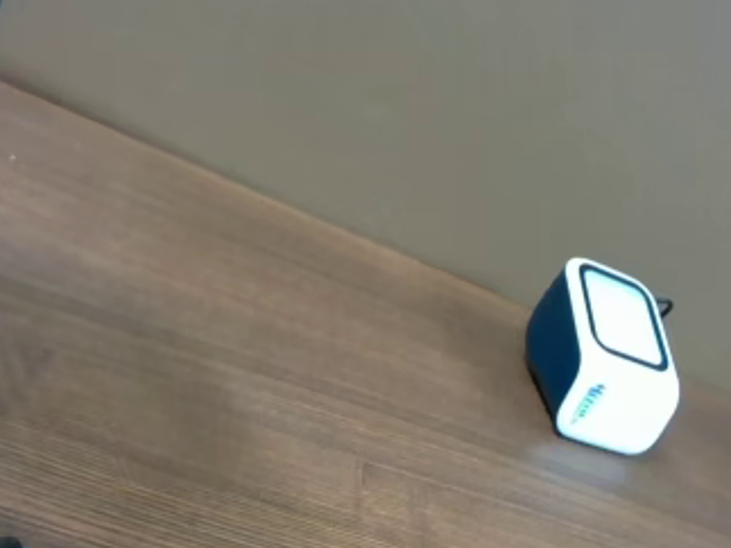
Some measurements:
- I want to know how far the point at (x=514, y=281) is from the camera.
A. 65.8 cm B. 133.0 cm C. 32.6 cm
- A.
- Tell which is farther away: the point at (x=64, y=213) or the point at (x=625, y=7).
A. the point at (x=64, y=213) B. the point at (x=625, y=7)
- B.
- With the point at (x=605, y=322) as zero, what's the depth of the point at (x=659, y=245)?
A. 12.9 cm B. 37.5 cm C. 21.9 cm
- A.
